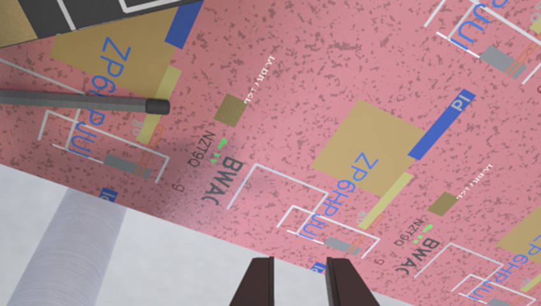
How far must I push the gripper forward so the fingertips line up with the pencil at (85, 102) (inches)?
about 4.4 inches
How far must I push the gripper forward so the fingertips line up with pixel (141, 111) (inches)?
about 4.5 inches
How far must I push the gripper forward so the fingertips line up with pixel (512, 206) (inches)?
about 5.3 inches
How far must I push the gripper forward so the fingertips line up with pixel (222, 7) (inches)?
about 4.8 inches
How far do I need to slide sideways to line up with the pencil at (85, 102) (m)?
left 0.109 meters
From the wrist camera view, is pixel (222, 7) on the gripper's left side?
yes
